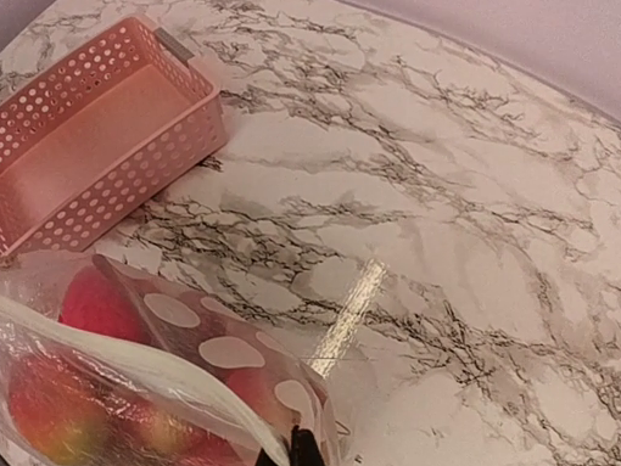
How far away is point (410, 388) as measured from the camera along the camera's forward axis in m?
0.332

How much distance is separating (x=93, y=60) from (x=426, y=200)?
42.1cm

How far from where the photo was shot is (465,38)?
511mm

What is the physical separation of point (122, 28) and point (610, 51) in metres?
0.604

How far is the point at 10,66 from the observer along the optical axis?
54.1 centimetres

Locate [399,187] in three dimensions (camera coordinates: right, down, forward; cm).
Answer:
(8.9, -4.5, 41.1)

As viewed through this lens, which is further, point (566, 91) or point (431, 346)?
point (566, 91)

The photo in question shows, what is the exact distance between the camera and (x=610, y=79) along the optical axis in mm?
427

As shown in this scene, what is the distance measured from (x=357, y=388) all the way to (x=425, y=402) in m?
0.060

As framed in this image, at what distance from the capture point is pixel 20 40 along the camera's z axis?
57.1 centimetres

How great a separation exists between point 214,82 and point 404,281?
252 mm

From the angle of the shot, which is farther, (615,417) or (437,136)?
(437,136)

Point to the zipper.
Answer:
(104, 347)

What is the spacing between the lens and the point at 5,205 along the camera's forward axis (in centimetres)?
41.8

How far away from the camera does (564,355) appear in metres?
0.335

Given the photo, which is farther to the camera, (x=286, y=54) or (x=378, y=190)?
(x=286, y=54)

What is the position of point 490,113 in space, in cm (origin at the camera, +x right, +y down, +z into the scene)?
(21.2, -13.9, 45.0)

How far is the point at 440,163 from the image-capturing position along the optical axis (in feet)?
1.385
